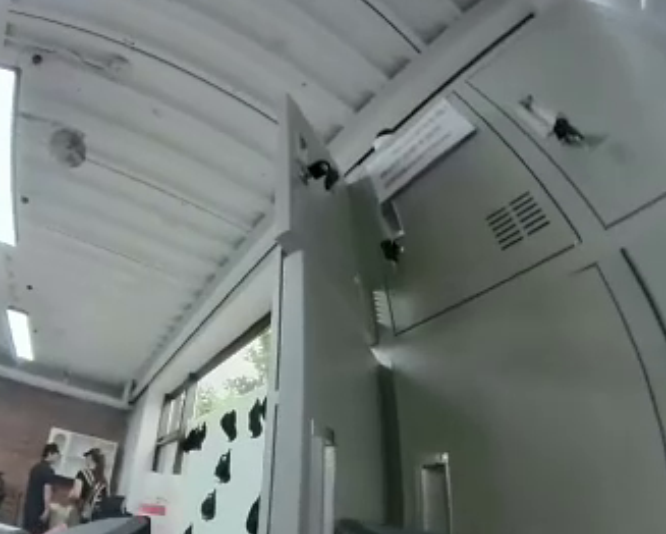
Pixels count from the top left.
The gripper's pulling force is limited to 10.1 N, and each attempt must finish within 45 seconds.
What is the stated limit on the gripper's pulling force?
10.1 N
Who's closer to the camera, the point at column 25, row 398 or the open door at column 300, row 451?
the open door at column 300, row 451
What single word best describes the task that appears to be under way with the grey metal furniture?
Opening
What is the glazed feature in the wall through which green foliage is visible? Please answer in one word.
Window
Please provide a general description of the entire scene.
The view looks upward at a bank of grey metal cabinets beneath a white, ribbed ceiling. To the left there are bright ceiling lights, a window and a pale panel bearing several black items. Two people stand in the background near a brown wall.
